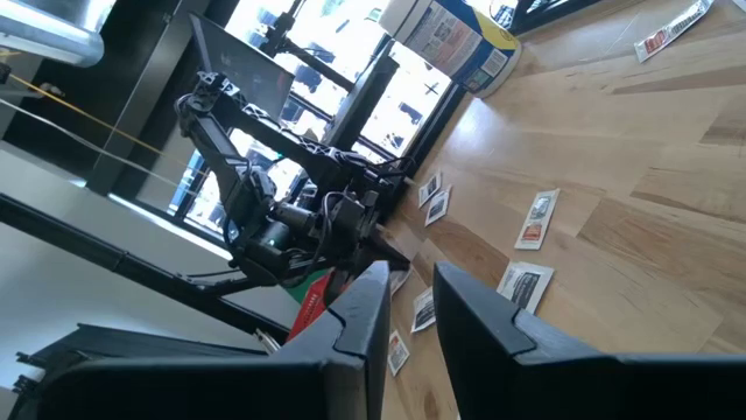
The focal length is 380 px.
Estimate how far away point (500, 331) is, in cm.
6.6
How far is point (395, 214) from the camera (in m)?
0.718
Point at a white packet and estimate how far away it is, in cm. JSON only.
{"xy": [532, 233], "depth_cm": 34.4}
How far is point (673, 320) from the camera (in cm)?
20.4
